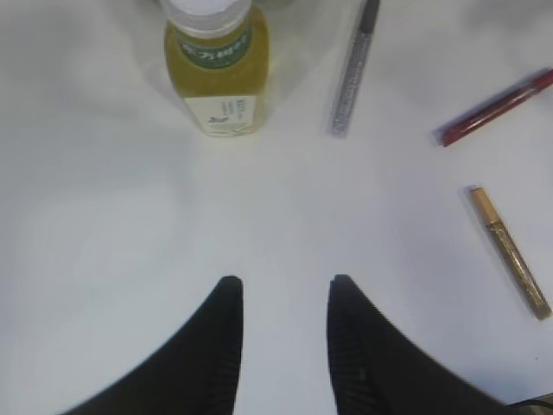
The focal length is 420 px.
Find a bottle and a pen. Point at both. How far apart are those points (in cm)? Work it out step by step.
Bottle: at (216, 38), depth ≈ 19.6 cm
Pen: at (505, 245), depth ≈ 37.3 cm
Offset in the image plane ≈ 25.5 cm
Depth offset = 37.3 - 19.6 = 17.7 cm
Straight-line distance = sqrt(offset in the image plane^2 + depth offset^2) = sqrt(25.5^2 + 17.7^2) = 31.0 cm
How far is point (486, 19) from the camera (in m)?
0.395
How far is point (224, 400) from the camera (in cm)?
9.1
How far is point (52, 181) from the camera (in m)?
0.366
